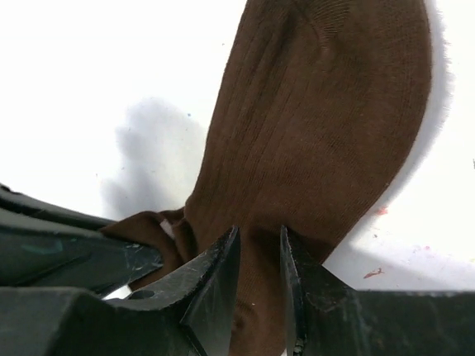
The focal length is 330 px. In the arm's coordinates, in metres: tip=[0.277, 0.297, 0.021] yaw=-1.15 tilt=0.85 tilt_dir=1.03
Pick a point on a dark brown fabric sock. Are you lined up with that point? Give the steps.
Dark brown fabric sock: at (318, 113)
Spot straight below the gripper: (267, 233)
Gap right in the image ~ 0.024 m
Gap up in the image ~ 0.054 m
Image right, in the arm's axes = (cos(yaw), sin(yaw)) = (cos(-1.15), sin(-1.15)) = (0.408, -0.913)
Image up, in the arm's axes = (-sin(yaw), cos(yaw)) = (0.913, 0.408)
Move = gap right * image right + gap up * image up = 0.024 * (0.408, -0.913) + 0.054 * (0.913, 0.408) = (0.059, 0.000) m
New position = tip + move = (0.277, 0.297) + (0.059, 0.000) = (0.336, 0.297) m
Distance to move = sqrt(0.059**2 + 0.000**2) = 0.059 m
Lined up (within 0.02 m)? 0.059 >= 0.02, so no
